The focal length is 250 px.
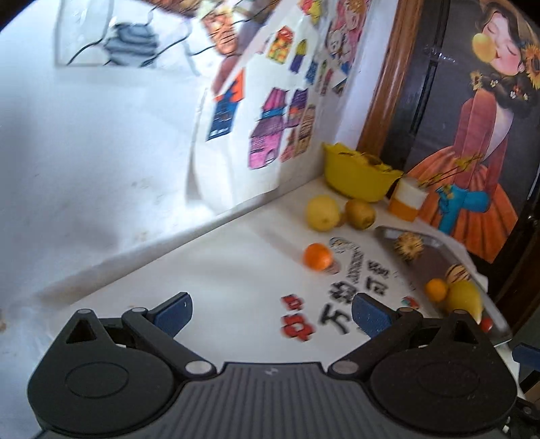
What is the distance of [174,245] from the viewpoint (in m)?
0.240

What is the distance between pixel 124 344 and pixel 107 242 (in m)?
0.114

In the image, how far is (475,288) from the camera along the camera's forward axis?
25.7cm

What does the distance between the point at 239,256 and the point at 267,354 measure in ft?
0.371

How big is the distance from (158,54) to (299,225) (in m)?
0.298

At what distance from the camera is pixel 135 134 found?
14.3 centimetres

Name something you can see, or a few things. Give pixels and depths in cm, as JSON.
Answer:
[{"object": "kiwi", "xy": [360, 213], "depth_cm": 40.7}, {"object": "lemon", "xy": [323, 213], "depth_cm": 35.6}, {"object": "mango", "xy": [465, 301], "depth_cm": 25.0}, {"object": "metal tray", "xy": [435, 258], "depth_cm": 41.5}, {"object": "orange-and-white cup", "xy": [407, 199], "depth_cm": 52.3}, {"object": "striped fruit", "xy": [457, 273], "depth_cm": 31.1}]

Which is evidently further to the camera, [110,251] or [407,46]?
[407,46]

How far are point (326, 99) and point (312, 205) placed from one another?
0.257 m

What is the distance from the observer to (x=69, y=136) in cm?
9.8

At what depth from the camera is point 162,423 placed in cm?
3.8

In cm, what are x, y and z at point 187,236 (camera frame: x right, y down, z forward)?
(-9.0, 0.2, 25.4)

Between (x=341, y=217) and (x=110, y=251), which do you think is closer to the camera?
(x=110, y=251)

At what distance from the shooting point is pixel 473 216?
0.746 metres

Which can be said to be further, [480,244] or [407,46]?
[480,244]

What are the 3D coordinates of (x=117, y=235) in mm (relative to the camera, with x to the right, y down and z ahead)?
(-120, 1, 167)

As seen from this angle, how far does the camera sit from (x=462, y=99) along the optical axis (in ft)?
1.980

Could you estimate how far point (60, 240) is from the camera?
0.390 feet
